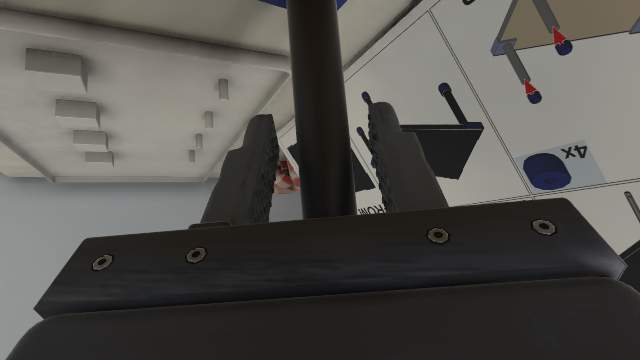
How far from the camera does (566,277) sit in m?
0.06

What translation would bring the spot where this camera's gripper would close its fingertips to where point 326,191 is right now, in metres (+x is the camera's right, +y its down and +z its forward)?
(0.001, 0.029, -0.032)

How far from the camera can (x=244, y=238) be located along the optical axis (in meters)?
0.08

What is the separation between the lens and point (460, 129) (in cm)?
23.5

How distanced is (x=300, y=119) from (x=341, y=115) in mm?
16

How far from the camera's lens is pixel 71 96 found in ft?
0.98

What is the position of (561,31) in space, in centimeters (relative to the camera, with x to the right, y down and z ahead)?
(11.4, -7.0, 16.5)

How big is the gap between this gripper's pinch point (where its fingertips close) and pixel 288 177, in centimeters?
45.4

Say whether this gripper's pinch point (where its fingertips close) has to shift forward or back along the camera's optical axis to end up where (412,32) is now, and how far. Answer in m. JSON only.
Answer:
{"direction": "forward", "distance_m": 0.063}

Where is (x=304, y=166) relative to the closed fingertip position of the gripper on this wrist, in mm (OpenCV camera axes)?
(-7, 19, -27)

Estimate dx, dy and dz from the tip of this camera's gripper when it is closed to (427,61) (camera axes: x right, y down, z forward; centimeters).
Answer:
(6.9, -5.3, 6.5)

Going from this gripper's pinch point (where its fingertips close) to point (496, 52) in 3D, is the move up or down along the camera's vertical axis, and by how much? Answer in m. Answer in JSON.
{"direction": "up", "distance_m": 0.046}

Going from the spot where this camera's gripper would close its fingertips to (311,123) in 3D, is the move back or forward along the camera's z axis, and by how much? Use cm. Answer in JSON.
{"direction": "back", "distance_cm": 2.7}

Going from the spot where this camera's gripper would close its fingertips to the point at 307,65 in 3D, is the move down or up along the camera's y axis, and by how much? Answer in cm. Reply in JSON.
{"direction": "up", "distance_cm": 2.1}

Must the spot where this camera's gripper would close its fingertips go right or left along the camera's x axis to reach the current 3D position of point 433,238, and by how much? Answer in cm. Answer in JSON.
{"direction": "right", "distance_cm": 2.2}

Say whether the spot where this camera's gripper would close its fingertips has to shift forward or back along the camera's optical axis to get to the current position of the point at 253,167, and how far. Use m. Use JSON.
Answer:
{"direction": "back", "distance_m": 0.039}

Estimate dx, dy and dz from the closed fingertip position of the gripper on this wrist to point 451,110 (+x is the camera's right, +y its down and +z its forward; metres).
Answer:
(0.086, -0.022, 0.070)

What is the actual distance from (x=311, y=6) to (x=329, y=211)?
0.08 meters

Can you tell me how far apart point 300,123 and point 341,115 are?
17mm

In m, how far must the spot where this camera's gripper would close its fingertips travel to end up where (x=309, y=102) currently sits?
0.03
